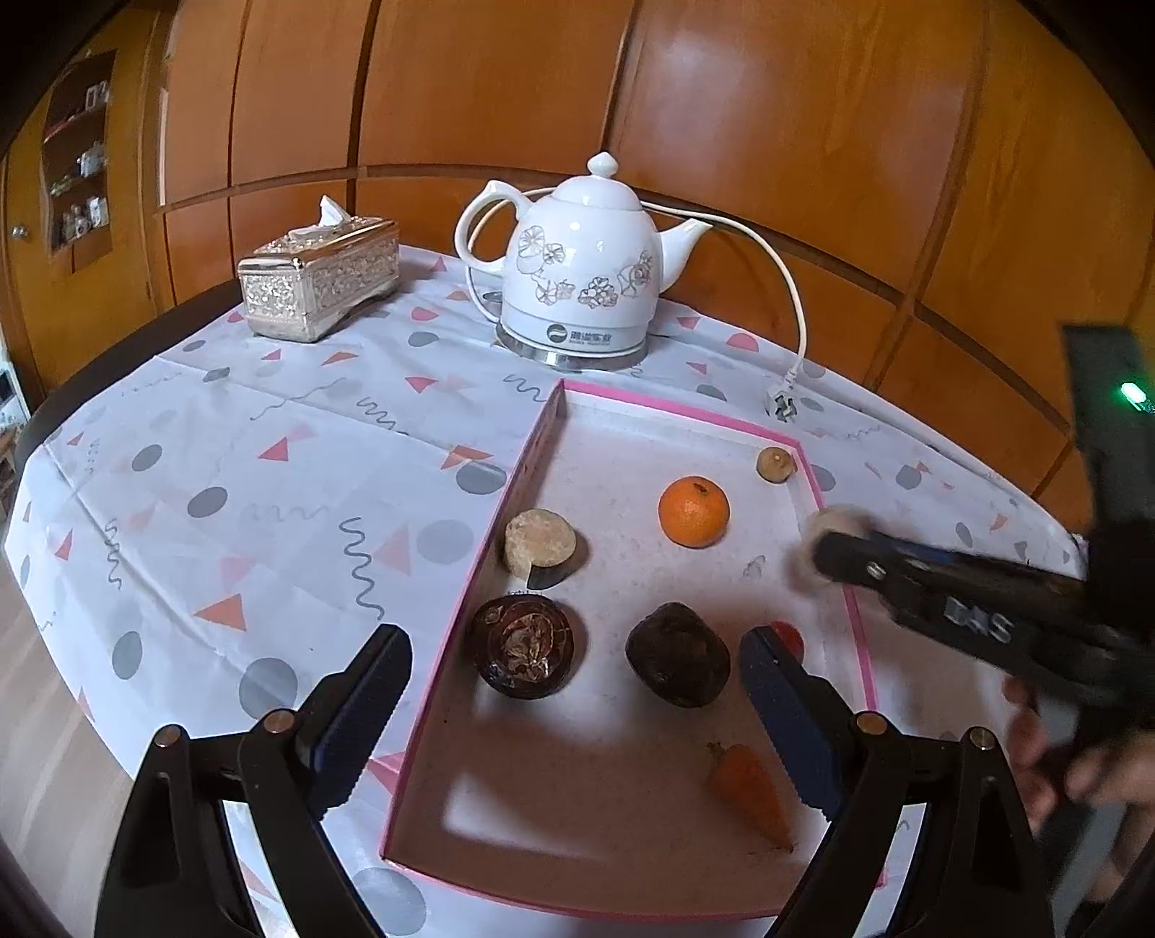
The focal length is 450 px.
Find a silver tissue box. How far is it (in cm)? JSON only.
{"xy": [322, 278], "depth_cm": 34.7}
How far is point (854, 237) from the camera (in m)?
0.35
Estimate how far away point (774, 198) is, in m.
0.36
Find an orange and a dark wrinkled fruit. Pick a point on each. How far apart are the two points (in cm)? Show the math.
Orange: pixel (694, 511), depth: about 22.8 cm
Dark wrinkled fruit: pixel (525, 646), depth: about 16.4 cm
Difference in the image plane: about 9.6 cm
Depth difference = 22.8 - 16.4 = 6.4 cm
Distance = sqrt(difference in the image plane^2 + depth difference^2) = sqrt(9.6^2 + 6.4^2) = 11.5 cm
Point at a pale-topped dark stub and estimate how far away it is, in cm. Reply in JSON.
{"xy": [540, 547], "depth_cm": 20.3}
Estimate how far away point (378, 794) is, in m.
0.13
